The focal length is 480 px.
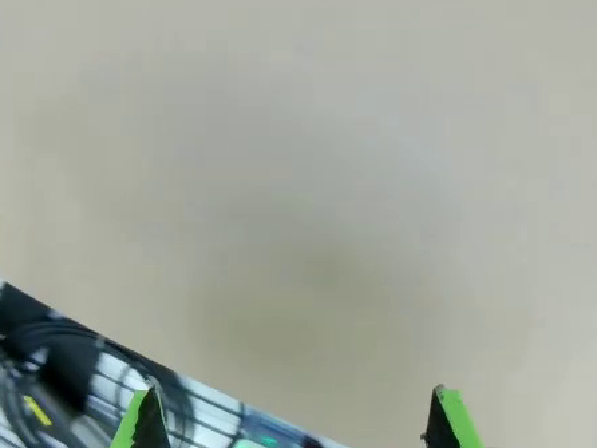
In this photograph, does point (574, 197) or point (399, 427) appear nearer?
point (574, 197)

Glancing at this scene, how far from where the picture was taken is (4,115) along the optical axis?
29.1 cm

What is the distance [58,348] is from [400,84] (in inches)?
16.40

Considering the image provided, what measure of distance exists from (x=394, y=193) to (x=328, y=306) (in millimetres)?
86

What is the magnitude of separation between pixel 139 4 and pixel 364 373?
29.0 cm

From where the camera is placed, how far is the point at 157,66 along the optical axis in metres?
0.29

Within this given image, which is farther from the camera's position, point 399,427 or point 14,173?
point 399,427

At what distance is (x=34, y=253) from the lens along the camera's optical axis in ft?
1.01

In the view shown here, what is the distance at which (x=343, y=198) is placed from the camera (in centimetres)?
30.5

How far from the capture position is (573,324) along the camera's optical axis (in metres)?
0.32

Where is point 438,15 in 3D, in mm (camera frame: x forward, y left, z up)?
(285, -89, 135)

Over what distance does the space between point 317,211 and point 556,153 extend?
170 millimetres

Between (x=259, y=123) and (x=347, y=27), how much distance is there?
8.2 cm

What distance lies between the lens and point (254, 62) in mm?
290

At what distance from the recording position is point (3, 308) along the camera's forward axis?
1.476ft

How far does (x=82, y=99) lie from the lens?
291 millimetres

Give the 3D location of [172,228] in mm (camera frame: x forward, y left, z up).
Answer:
(307, 81, -2)

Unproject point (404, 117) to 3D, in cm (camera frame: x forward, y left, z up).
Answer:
(29.7, -6.6, 6.8)

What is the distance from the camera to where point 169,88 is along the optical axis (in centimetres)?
29.1

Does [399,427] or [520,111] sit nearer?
[520,111]

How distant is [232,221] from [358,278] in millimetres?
89
